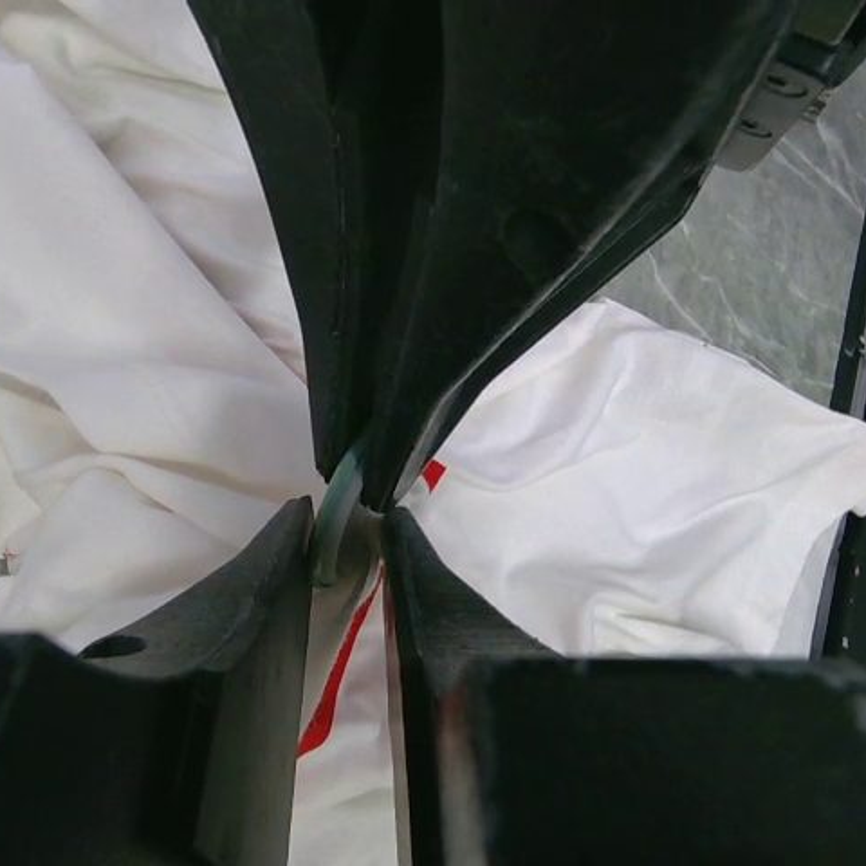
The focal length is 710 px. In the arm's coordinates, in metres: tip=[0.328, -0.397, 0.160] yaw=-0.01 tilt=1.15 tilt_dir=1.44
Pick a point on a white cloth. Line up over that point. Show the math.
White cloth: pixel (53, 370)
Going straight down, the gripper lands at: (350, 521)
Offset right in the picture ~ -0.081 m
Offset up in the picture ~ 0.058 m
Picture right, in the arm's axes = (cos(yaw), sin(yaw)) = (cos(-0.01), sin(-0.01)) = (1.000, -0.010)
Picture up, in the arm's axes = (-sin(yaw), cos(yaw)) = (0.010, 1.000)
Move = offset right * picture right + offset up * picture up = -0.081 * (1.000, -0.010) + 0.058 * (0.010, 1.000) = (-0.080, 0.059) m
Goal = tip + move = (0.328, -0.397) + (-0.080, 0.059) = (0.248, -0.338) m
Distance to move = sqrt((-0.080)**2 + 0.059**2) = 0.099 m
Lined up to begin with (within 0.02 m)? 0.099 >= 0.02, so no
